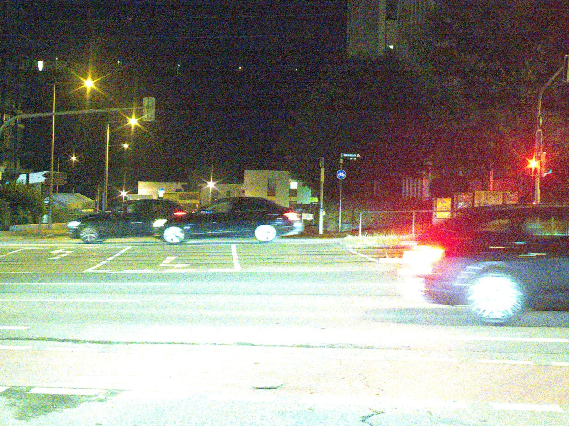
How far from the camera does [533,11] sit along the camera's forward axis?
51768mm

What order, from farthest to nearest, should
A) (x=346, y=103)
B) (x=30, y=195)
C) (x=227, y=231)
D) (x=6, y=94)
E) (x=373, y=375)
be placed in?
(x=6, y=94), (x=30, y=195), (x=346, y=103), (x=227, y=231), (x=373, y=375)

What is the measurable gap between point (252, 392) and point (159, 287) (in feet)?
34.0

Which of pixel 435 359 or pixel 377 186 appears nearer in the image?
pixel 435 359

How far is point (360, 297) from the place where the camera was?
59.8 ft

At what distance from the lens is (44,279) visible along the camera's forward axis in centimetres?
2182

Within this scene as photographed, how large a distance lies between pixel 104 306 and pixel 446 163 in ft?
120

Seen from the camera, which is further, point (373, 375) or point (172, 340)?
point (172, 340)

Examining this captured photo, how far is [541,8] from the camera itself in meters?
51.9

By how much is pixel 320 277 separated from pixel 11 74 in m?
58.1

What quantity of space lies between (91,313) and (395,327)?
3.98 meters

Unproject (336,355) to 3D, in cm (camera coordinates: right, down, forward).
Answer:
(52, 140, 1205)

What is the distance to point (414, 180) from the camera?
7120 centimetres

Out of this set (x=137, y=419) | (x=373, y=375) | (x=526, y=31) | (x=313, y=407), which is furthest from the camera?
(x=526, y=31)

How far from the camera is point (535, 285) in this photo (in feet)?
47.5

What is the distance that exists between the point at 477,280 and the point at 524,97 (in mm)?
39945

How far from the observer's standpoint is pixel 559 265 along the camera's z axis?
14504 millimetres

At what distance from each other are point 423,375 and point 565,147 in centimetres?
4215

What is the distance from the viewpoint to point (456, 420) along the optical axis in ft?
28.3

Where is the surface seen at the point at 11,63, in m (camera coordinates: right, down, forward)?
(-17.04, -9.34, 76.33)

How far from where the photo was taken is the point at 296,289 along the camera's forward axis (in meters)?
19.4

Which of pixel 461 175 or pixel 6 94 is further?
pixel 6 94

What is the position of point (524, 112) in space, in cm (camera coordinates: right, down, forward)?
(1015, -423, 5147)
